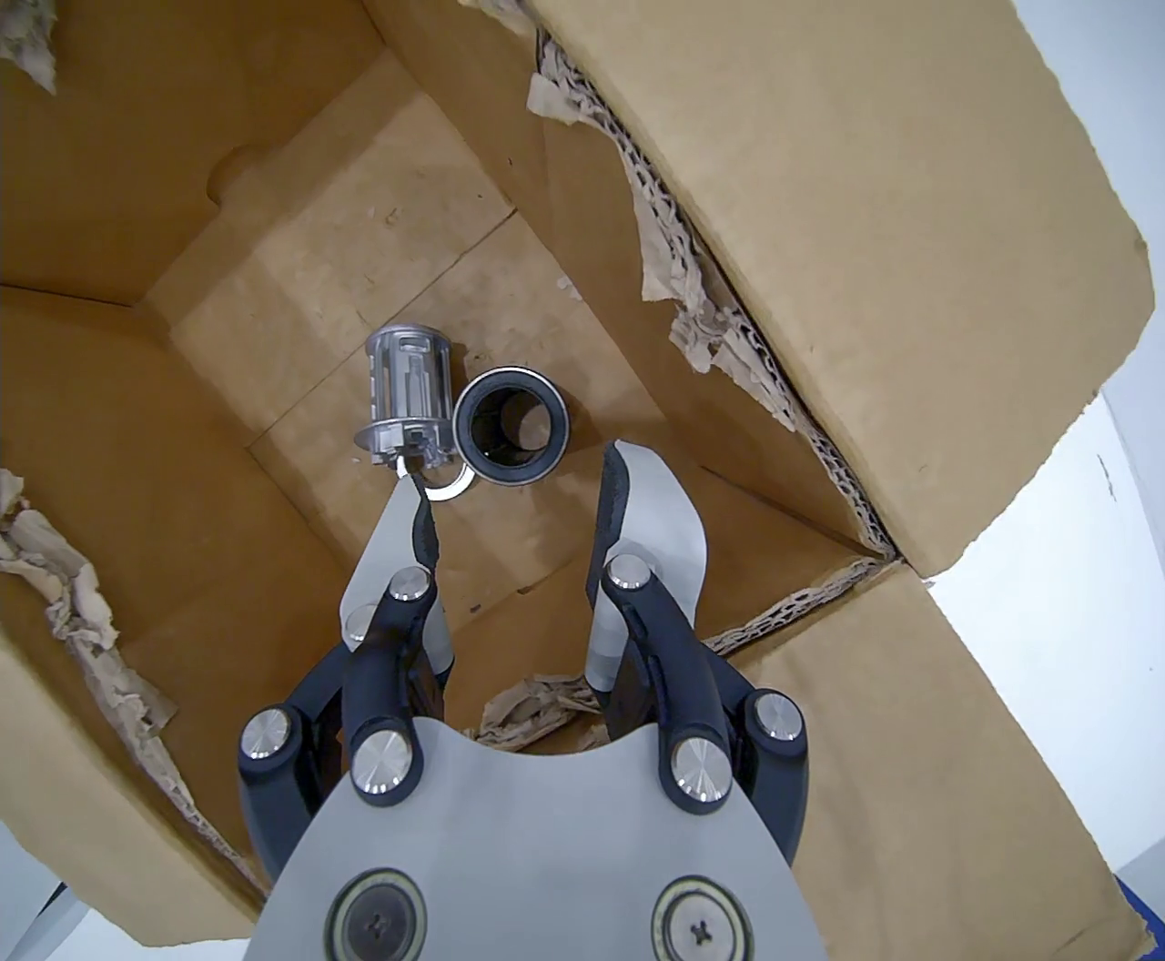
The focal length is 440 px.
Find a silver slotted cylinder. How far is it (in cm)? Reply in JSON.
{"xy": [409, 391], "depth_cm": 21.5}
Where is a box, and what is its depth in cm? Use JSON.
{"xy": [819, 227], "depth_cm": 9.4}
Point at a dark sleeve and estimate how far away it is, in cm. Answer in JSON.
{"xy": [510, 429], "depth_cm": 25.8}
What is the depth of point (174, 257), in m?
0.25
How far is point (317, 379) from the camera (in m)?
0.26
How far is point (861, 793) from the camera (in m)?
0.11
